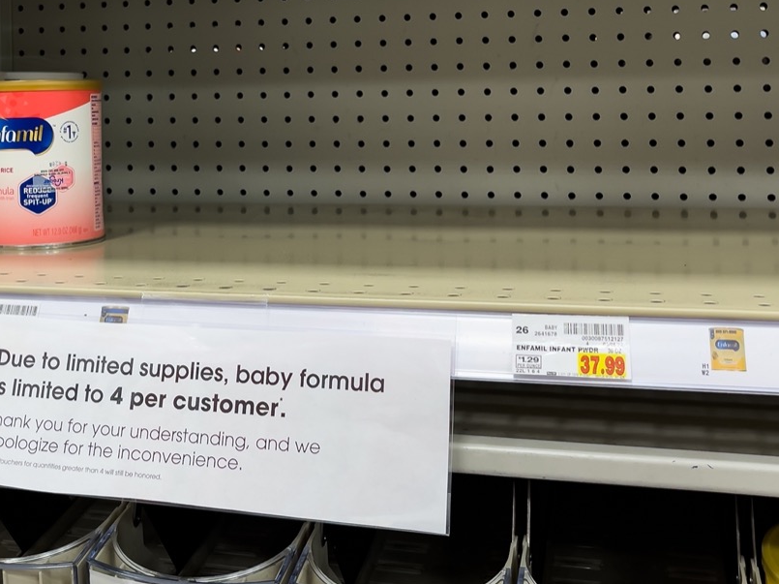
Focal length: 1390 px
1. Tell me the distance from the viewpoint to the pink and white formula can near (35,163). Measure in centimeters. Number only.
103.4
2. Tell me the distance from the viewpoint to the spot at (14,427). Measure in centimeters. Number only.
88.2
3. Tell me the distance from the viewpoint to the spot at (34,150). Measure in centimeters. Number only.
102.8
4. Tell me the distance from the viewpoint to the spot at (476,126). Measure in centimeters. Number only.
128.1
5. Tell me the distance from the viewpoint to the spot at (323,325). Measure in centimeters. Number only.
85.3
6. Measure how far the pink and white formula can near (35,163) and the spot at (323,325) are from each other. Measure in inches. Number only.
11.6
